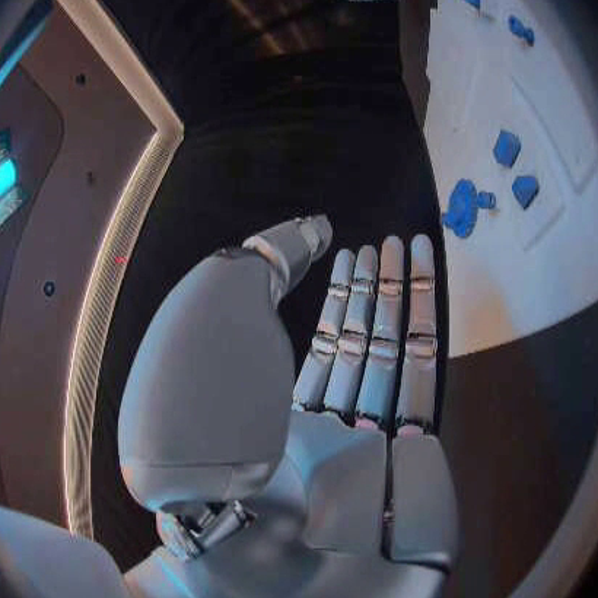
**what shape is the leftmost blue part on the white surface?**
Round with teeth, like a gear

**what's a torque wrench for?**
It tightens bolts or nuts to a set torque.

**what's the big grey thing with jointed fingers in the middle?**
It's a robotic hand.

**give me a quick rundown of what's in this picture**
A grey robot hand is held open over a dark background, with a glowing pale strip on a dark panel to the left and several small blue parts on a white surface to the right.

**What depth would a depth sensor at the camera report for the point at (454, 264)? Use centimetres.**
around 23.3 cm

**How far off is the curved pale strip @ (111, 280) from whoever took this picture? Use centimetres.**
around 94.4 cm

